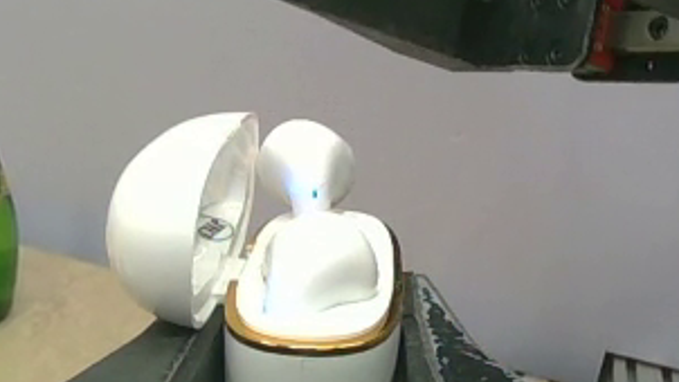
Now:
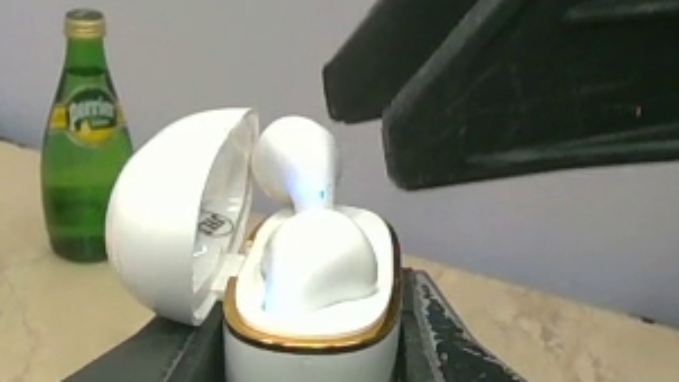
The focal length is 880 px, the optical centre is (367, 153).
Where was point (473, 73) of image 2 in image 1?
moved
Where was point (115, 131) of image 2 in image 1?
out of view
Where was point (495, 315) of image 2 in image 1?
hidden
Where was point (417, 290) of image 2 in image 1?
on the gripper
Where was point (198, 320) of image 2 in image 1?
on the gripper
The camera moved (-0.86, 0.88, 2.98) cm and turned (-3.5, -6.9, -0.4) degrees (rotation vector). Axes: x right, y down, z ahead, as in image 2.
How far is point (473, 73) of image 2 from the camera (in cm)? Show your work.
Match in image 1: it moved, so can't triangulate
Estimated depth ≈ 13.3 cm
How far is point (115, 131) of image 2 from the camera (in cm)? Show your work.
Match in image 1: out of view, so can't triangulate
Estimated depth ≈ 63.1 cm
